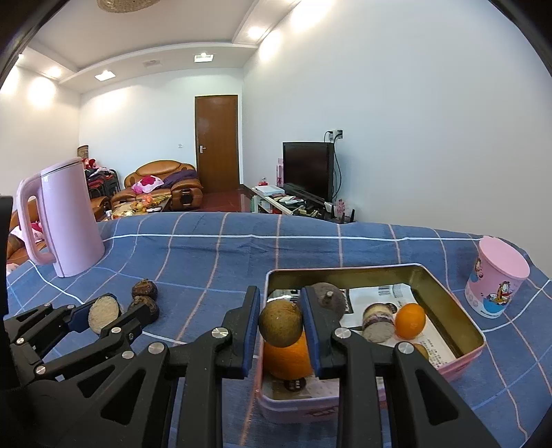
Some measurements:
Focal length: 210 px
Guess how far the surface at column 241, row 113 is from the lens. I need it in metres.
3.797 metres

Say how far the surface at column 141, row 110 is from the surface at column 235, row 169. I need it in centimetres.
244.0 centimetres

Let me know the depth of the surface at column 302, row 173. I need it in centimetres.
177.8 centimetres

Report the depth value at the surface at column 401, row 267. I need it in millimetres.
234 millimetres

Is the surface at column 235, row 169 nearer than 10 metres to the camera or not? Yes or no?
Yes

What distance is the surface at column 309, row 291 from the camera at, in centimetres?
11.1 centimetres

